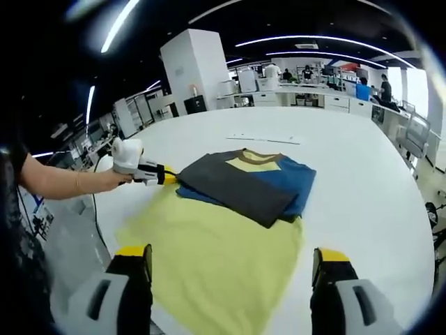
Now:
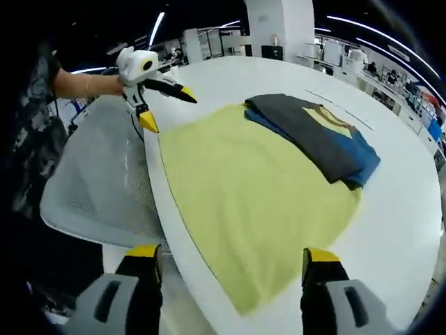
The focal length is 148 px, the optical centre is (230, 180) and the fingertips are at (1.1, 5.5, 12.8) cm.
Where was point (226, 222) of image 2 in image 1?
[192, 298]
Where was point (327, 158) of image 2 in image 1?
[258, 205]
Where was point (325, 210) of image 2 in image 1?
[271, 255]
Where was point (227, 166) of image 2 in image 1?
[175, 252]
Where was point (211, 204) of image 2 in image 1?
[175, 287]
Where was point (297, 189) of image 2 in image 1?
[239, 249]
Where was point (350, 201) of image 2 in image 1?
[294, 233]
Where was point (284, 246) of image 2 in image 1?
[246, 300]
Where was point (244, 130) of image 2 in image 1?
[180, 211]
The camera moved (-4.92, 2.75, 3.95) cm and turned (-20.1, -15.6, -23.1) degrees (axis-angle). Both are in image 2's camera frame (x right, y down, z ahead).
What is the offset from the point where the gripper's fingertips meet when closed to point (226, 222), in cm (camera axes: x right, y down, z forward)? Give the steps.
Match in image 1: (192, 298)
Lens distortion: too large to triangulate
Depth ~ 17.6 cm
Right of the camera ~ -0.5 cm
Down from the camera ~ 5.2 cm
From the fingertips = (right, down, depth) - fingertips = (-0.5, 5.2, 17.6) - (1.1, 5.5, 12.8) = (-1.6, -0.3, 4.8) cm
Would the fingertips close on that exact spot? no
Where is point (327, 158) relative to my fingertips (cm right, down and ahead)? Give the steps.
Match in image 1: (258, 205)
Lens distortion: too large to triangulate
Depth ~ 21.6 cm
Right of the camera ~ 17.2 cm
Down from the camera ~ -3.9 cm
From the fingertips = (right, down, depth) - fingertips = (17.2, -3.9, 21.6) - (1.1, 5.5, 12.8) = (16.1, -9.4, 8.8) cm
Would the fingertips close on that exact spot? no
